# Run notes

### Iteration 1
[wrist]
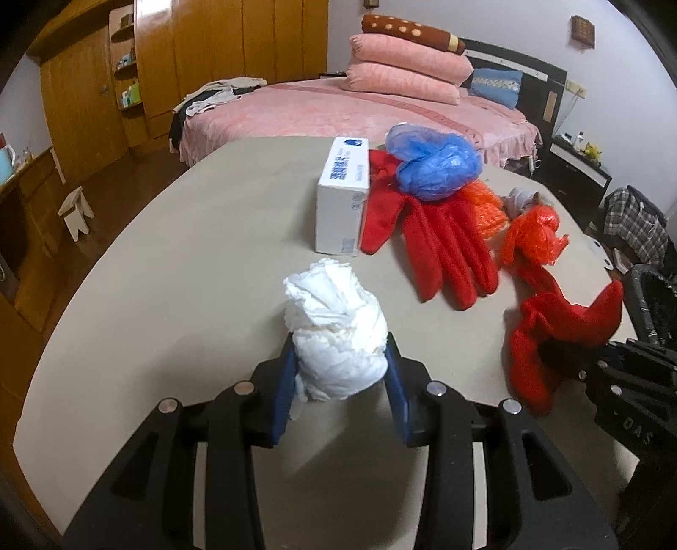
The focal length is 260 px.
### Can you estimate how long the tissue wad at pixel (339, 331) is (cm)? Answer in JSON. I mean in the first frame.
{"value_cm": 5.9}


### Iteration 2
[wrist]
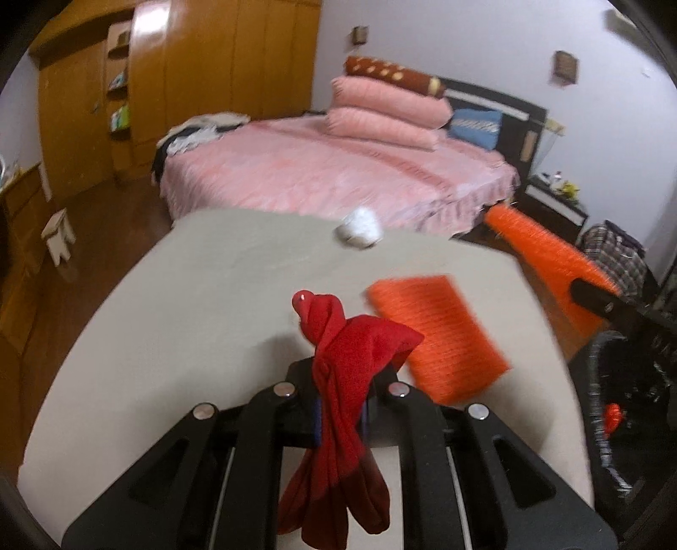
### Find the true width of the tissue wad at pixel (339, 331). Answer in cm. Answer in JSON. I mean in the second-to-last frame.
{"value_cm": 4.0}

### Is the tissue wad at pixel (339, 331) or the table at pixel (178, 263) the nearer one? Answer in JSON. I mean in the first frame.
{"value": "tissue wad"}

